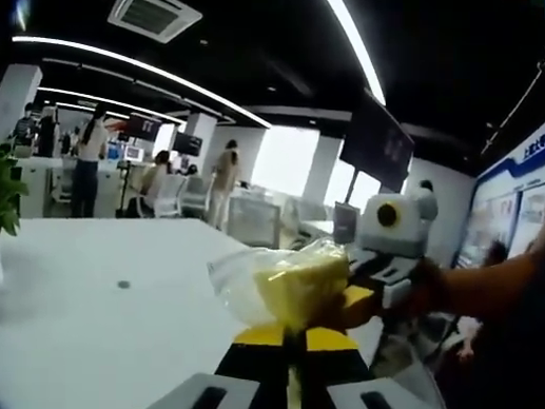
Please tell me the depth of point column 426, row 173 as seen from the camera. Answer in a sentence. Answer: The range from the camera to point column 426, row 173 is 331.3 cm.
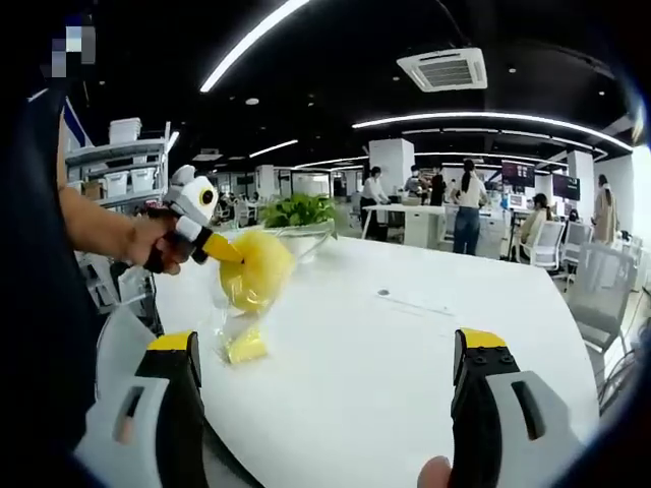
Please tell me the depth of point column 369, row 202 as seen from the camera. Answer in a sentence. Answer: The range from the camera to point column 369, row 202 is 428.6 cm.
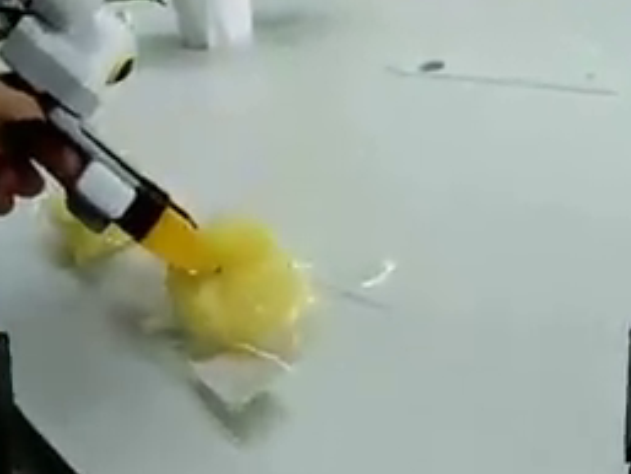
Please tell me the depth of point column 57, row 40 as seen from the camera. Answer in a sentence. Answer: The range from the camera to point column 57, row 40 is 25.1 cm.
